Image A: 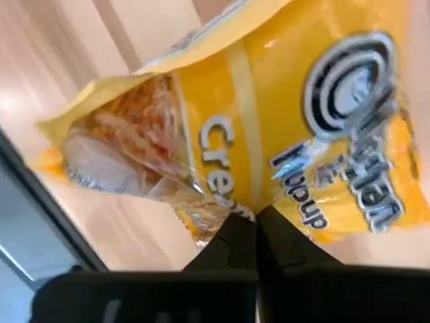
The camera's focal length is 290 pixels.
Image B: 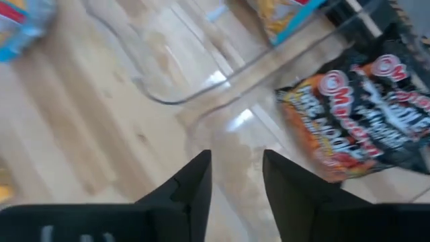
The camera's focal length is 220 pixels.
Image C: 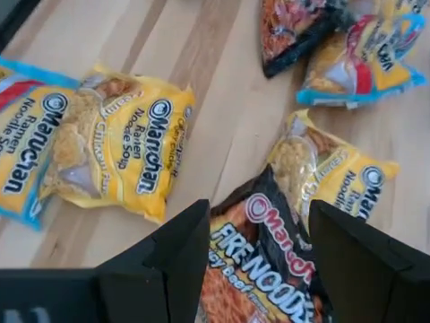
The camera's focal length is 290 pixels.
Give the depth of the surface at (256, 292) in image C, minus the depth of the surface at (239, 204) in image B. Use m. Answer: -0.070 m
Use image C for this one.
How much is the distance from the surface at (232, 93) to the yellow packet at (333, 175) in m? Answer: 0.141 m
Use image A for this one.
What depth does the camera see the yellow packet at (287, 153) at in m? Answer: 0.083 m
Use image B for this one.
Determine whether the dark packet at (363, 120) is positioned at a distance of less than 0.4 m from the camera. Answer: yes
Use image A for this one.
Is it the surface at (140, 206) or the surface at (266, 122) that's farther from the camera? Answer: the surface at (140, 206)
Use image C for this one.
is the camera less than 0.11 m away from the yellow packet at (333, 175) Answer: no
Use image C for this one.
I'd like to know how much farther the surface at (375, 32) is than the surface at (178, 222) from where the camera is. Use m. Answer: 0.210 m
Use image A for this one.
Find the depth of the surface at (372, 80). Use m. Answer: 0.078 m
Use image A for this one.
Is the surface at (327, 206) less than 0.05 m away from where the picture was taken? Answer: no
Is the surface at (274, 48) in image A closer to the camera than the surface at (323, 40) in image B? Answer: yes
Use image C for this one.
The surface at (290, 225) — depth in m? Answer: 0.220 m
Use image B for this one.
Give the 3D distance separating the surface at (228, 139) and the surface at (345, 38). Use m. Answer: 0.207 m
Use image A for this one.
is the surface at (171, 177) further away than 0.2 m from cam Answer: no
